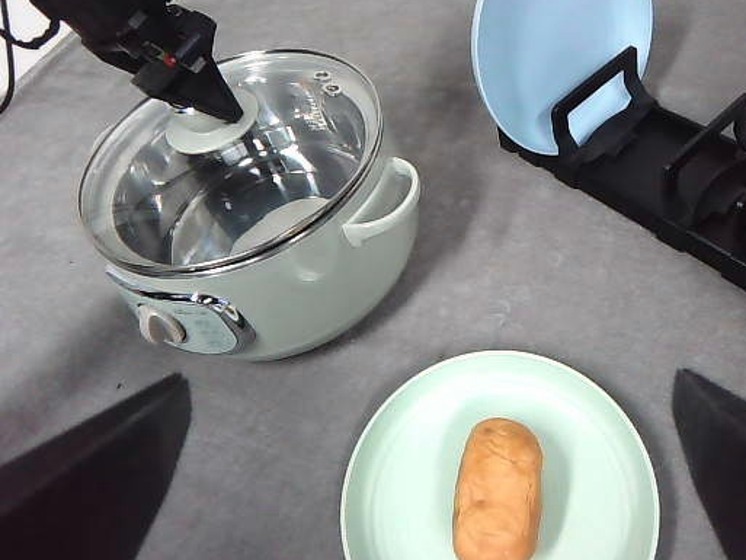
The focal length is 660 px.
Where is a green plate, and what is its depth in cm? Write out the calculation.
Position in the image: (598, 536)
Opposite edges: (348, 468), (652, 468)
Size in the image = 652 - 348 = 304 px
Real size ~ 19.7 cm
Depth = focal length * real size / size in the image = 660 * 19.7 / 304 = 42.8 cm
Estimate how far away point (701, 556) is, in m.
0.39
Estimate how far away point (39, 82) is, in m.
0.90
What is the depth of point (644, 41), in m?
0.61
